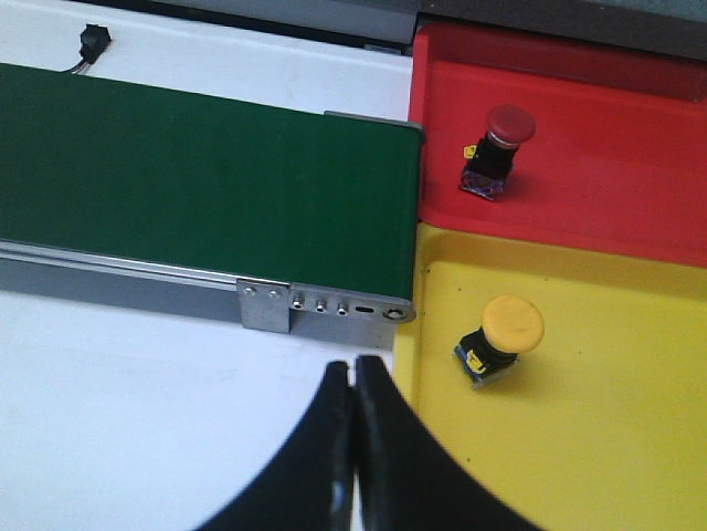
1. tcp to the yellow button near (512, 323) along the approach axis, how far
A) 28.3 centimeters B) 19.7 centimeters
B) 19.7 centimeters
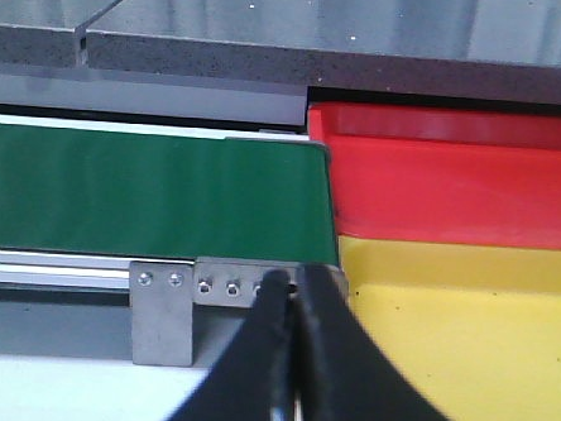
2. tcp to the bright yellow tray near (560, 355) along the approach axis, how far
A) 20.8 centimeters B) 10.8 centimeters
A) 20.8 centimeters
